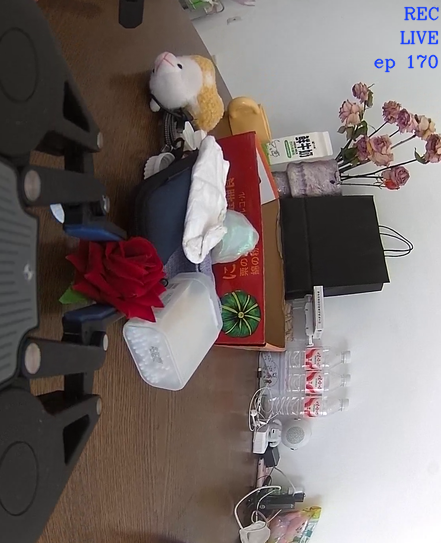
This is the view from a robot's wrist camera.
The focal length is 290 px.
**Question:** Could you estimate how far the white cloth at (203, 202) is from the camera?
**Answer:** Approx. 240 millimetres.

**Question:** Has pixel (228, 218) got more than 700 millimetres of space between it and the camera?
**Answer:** No.

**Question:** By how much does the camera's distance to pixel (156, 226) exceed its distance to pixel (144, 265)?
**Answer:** Approx. 72 millimetres.

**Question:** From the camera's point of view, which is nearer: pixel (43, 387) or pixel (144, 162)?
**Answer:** Pixel (43, 387).

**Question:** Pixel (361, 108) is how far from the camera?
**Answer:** Approx. 641 millimetres.

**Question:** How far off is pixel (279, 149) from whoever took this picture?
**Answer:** Approx. 749 millimetres.

